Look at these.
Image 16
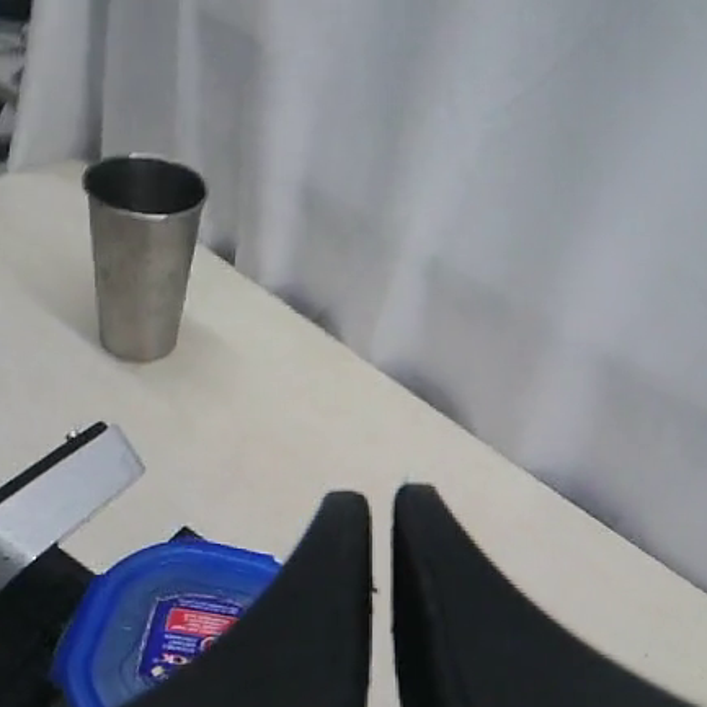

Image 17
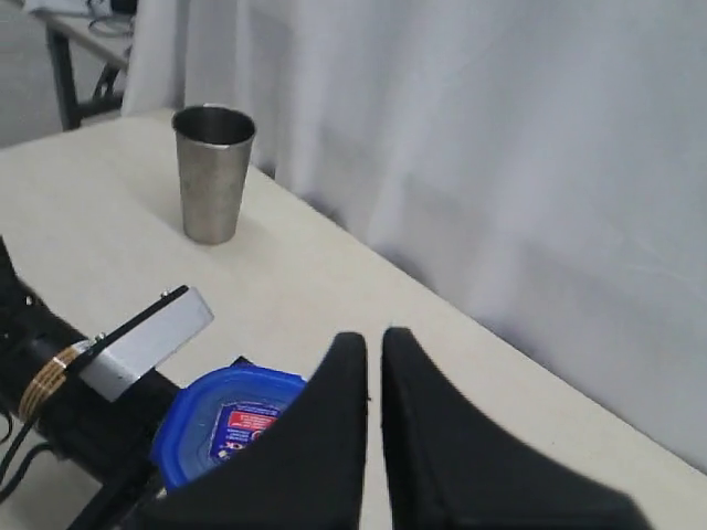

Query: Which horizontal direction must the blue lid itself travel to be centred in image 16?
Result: Right
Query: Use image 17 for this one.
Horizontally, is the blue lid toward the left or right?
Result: Left
